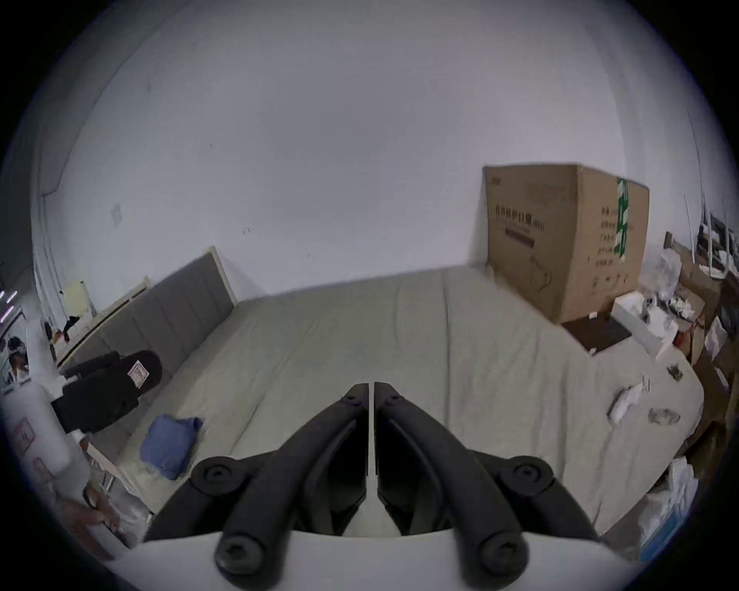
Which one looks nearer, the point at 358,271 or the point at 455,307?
the point at 455,307

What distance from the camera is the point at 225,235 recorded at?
1.04 metres

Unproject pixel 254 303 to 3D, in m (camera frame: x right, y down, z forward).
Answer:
(-0.654, 0.040, 1.142)

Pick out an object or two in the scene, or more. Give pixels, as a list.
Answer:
- blue shirt [170,444]

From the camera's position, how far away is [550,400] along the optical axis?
1.131ft

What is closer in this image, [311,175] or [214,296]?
[311,175]

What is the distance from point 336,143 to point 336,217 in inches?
14.16

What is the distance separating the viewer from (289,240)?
1058mm

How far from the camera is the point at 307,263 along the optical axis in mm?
1116

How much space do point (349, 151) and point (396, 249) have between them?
1.721 feet

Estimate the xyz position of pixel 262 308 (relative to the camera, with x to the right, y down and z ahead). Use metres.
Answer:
(-0.565, 0.063, 1.065)

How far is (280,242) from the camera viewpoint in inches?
41.87

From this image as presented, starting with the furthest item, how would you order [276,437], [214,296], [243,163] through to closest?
[214,296], [243,163], [276,437]

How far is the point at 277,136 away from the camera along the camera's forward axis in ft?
2.63

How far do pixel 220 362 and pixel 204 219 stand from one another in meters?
0.85

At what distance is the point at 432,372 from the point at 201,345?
1007mm

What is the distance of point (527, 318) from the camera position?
606mm

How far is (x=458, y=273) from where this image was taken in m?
0.99
